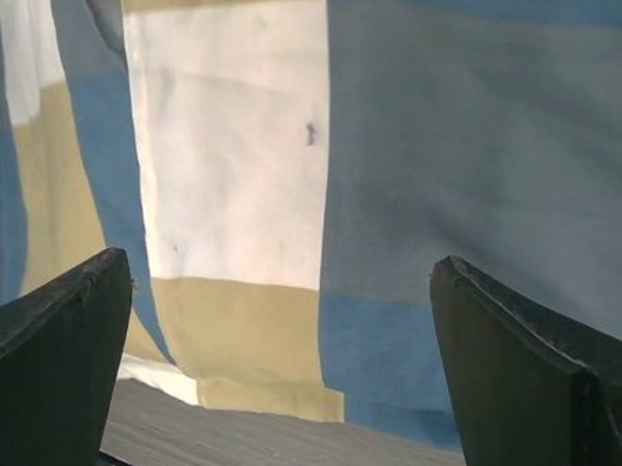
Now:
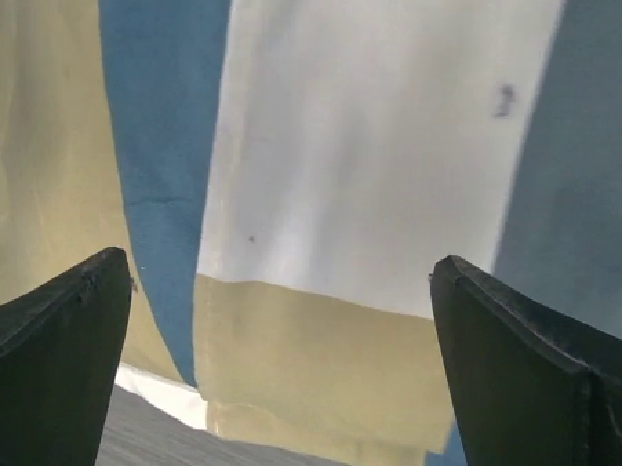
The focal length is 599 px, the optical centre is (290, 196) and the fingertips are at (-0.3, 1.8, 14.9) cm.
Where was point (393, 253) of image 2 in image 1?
[264, 244]
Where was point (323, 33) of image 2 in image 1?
[189, 113]
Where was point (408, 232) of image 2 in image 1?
[271, 228]
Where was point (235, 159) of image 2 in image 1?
[154, 198]
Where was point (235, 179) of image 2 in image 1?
[157, 211]
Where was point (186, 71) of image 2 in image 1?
[125, 151]
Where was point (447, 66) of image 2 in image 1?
[270, 119]
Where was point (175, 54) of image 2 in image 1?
[114, 141]
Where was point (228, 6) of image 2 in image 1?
[130, 107]
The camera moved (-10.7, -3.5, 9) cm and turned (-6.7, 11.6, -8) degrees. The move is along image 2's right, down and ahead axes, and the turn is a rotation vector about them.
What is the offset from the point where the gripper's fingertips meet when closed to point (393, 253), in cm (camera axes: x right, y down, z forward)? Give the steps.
In image 1: (264, 244)
Lens distortion: small
With the camera's turn undone = (264, 244) rotated by (6.7, -11.6, 8) degrees = (138, 161)
Disparity in x = 138 - 393 = -255 px
Pixels from centre = 138 - 290 = -152 px
Depth = (focal length × move right - pixels from centre × move ahead) / disparity = (599 × (-10.7) - (-152) × 9) / (-255) = (-6409.3 - (-1368)) / (-255) = -5041.3 / (-255) = 19.8 cm
Right of the camera = (x - centre x) × depth / focal length = (393 - 290) × 19.8 / 599 = 3.4 cm
Down from the camera = (y - centre y) × depth / focal length = (253 - 196) × 19.8 / 599 = 1.9 cm
From the fingertips = (right, down, depth) - fingertips = (3.4, 1.9, 19.8) - (-0.3, 1.8, 14.9) = (3.7, 0.1, 4.9) cm
If I closed now, would that point be between the fingertips? no
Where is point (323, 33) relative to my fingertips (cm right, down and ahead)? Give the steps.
In image 1: (189, 113)
Lens distortion: small
With the camera's turn undone = (189, 113) rotated by (6.7, -11.6, 8) degrees = (73, 10)
Disparity in x = 73 - 323 = -250 px
Pixels from centre = 73 - 290 = -217 px
Depth = (focal length × move right - pixels from centre × move ahead) / disparity = (599 × (-10.7) - (-217) × 9) / (-250) = (-6409.3 - (-1953)) / (-250) = -4456.3 / (-250) = 17.8 cm
Right of the camera = (x - centre x) × depth / focal length = (323 - 290) × 17.8 / 599 = 1.0 cm
Down from the camera = (y - centre y) × depth / focal length = (33 - 196) × 17.8 / 599 = -4.8 cm
From the fingertips = (right, down, depth) - fingertips = (1.0, -4.8, 17.8) - (-0.3, 1.8, 14.9) = (1.3, -6.6, 2.9) cm
If I closed now, would that point be between the fingertips? no
